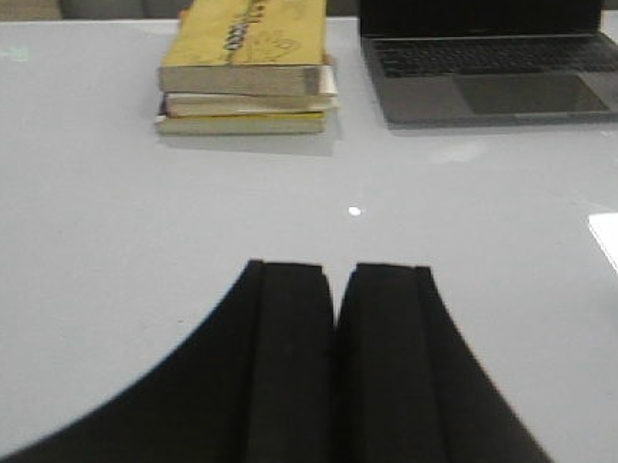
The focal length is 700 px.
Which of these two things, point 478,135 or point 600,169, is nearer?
point 600,169

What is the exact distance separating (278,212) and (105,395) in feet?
0.64

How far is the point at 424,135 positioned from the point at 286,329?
56.7 cm

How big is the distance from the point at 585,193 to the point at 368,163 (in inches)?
7.14

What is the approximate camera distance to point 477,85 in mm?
706

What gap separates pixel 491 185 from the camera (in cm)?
57.8

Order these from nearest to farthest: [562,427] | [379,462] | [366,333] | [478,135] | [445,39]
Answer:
1. [379,462]
2. [366,333]
3. [562,427]
4. [478,135]
5. [445,39]

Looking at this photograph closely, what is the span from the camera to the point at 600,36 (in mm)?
807

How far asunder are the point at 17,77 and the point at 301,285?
28.18 inches

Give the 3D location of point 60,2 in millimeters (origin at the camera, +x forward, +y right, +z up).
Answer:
(988, -352, 326)

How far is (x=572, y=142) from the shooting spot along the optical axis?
0.64m

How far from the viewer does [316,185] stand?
0.58 m

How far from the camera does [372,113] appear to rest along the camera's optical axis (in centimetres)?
67.7

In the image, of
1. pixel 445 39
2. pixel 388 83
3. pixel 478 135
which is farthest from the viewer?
pixel 445 39

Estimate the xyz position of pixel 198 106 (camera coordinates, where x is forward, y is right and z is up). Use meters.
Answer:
(0.631, -0.100, 0.113)

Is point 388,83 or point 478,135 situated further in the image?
point 388,83

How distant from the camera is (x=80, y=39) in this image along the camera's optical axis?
81.8 centimetres

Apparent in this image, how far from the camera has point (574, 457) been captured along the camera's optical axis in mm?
377

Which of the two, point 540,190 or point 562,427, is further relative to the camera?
point 540,190

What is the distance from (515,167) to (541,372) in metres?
0.23

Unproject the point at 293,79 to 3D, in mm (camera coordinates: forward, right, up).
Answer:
(614, -14, 135)

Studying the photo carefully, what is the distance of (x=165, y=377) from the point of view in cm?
8.5

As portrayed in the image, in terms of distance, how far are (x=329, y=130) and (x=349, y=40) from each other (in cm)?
21.8
